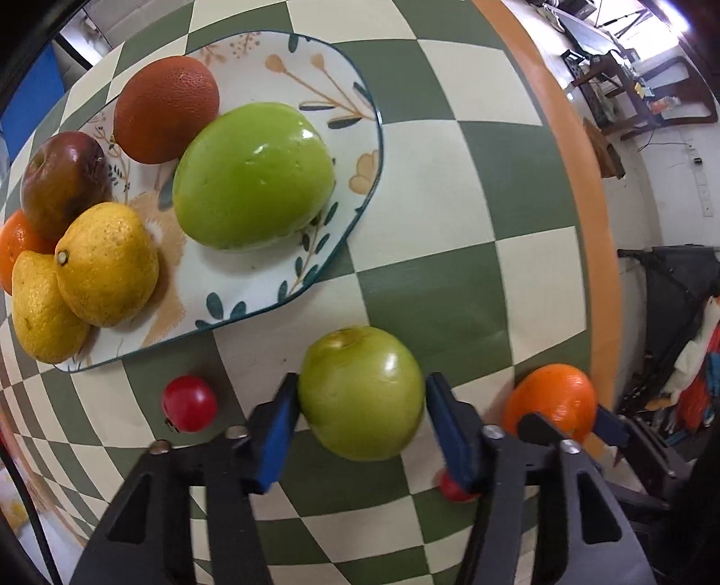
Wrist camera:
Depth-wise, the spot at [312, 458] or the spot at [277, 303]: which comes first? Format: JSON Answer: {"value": "spot at [277, 303]"}
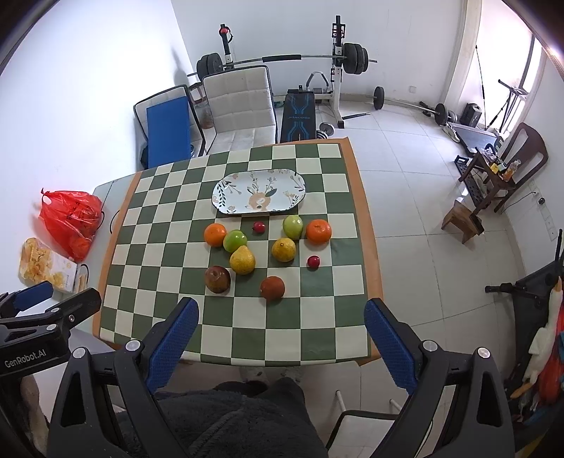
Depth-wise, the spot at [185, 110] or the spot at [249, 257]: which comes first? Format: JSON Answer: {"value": "spot at [249, 257]"}
